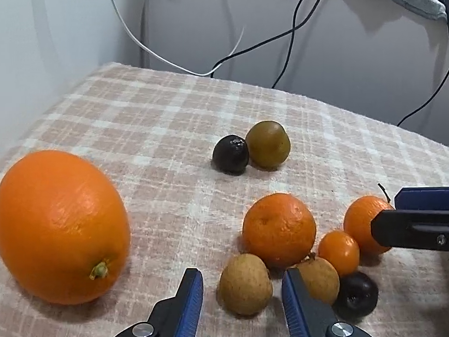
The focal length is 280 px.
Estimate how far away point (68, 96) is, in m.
0.23
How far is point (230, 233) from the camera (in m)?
0.16
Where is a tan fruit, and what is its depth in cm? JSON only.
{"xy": [246, 285], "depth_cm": 12.3}
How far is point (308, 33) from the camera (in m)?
0.39
